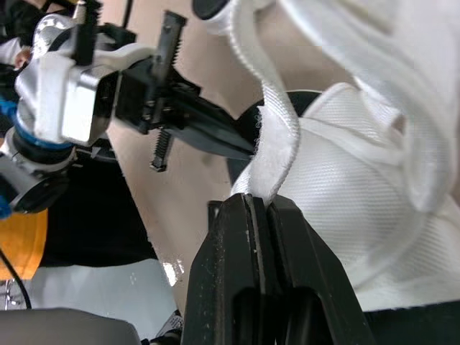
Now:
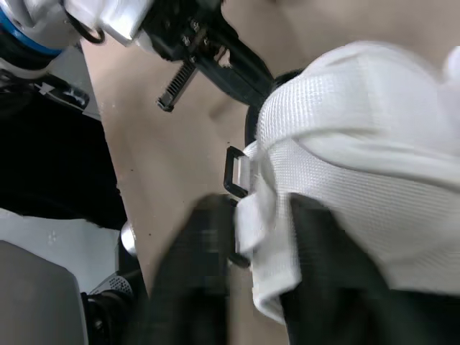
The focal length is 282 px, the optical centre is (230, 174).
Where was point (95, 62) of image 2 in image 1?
[110, 133]
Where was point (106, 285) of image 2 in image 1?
[168, 326]
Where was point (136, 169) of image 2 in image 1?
[158, 222]
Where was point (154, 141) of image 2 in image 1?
[166, 194]
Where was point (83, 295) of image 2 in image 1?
[143, 341]
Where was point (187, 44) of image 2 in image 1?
[148, 119]
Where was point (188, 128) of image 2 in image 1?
[189, 176]
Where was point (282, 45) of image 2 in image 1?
[245, 80]
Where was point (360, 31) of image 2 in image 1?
[307, 48]
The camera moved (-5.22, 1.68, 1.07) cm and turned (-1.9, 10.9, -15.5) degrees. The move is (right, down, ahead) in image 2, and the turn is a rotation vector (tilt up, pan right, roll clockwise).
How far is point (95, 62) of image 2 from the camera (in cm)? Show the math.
Same point in image 1: (110, 133)
Lens distortion: small
With the camera's turn undone = (110, 133) rotated by (1.9, -10.9, 15.5) degrees = (59, 77)
Disparity in x = 59 - 95 = -36 px
Pixels from centre = 59 - 230 = -171 px
Depth = (focal length × move right - pixels from centre × move ahead) / disparity = (282 × (-5.22) - (-171) × 1.07) / (-36) = (-1472.04 - (-182.97)) / (-36) = -1289.07 / (-36) = 35.8 cm
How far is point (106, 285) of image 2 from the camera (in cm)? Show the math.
Same point in image 1: (168, 326)
Lens distortion: small
With the camera's turn undone = (168, 326) rotated by (1.9, -10.9, 15.5) degrees = (70, 295)
Disparity in x = 70 - 106 = -36 px
Pixels from centre = 70 - 230 = -160 px
Depth = (focal length × move right - pixels from centre × move ahead) / disparity = (282 × (-5.22) - (-160) × 1.07) / (-36) = (-1472.04 - (-171.2)) / (-36) = -1300.84 / (-36) = 36.1 cm
